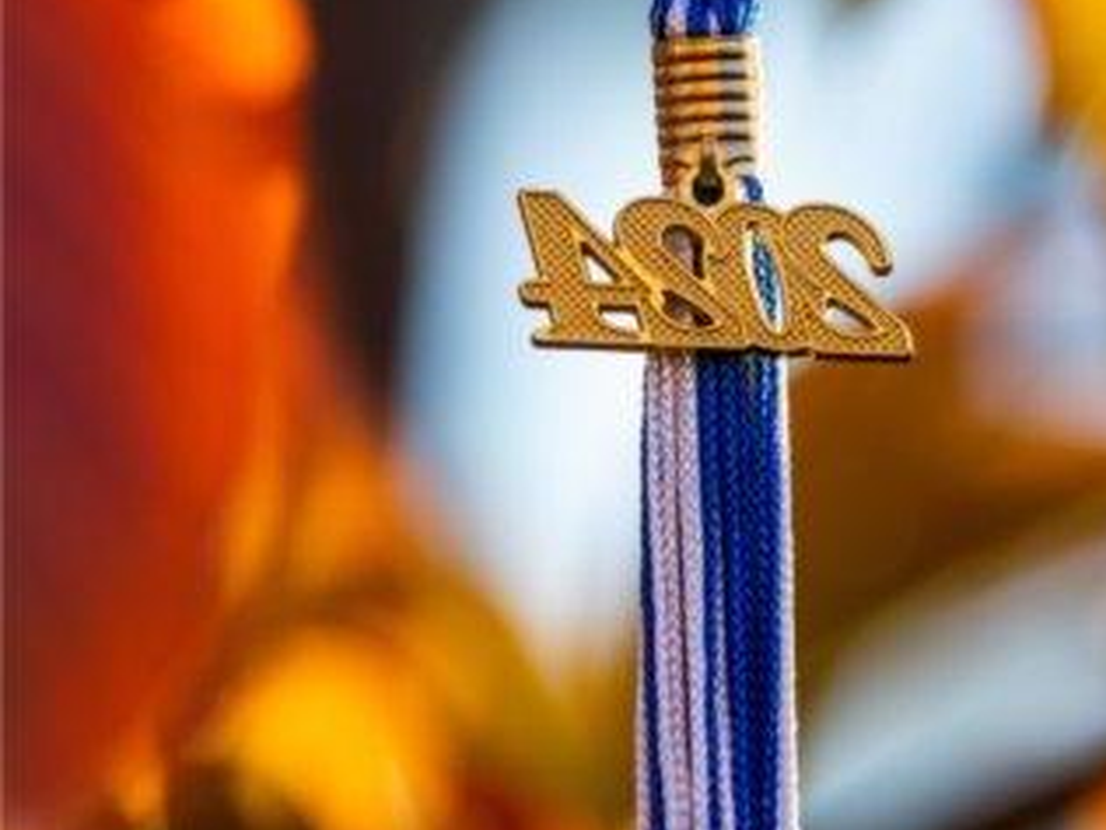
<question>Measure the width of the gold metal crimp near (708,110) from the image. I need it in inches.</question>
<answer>About 0.3 inches</answer>
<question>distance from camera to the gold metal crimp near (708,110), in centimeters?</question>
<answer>About 35.3 centimeters</answer>
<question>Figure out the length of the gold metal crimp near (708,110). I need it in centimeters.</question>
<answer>About 1.1 centimeters</answer>
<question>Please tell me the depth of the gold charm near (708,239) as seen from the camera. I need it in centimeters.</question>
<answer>About 35.1 centimeters</answer>
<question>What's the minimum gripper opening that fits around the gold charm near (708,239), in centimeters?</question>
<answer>About 2.8 centimeters</answer>
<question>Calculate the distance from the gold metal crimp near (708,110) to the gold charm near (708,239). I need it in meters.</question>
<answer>About 0.009 meters</answer>
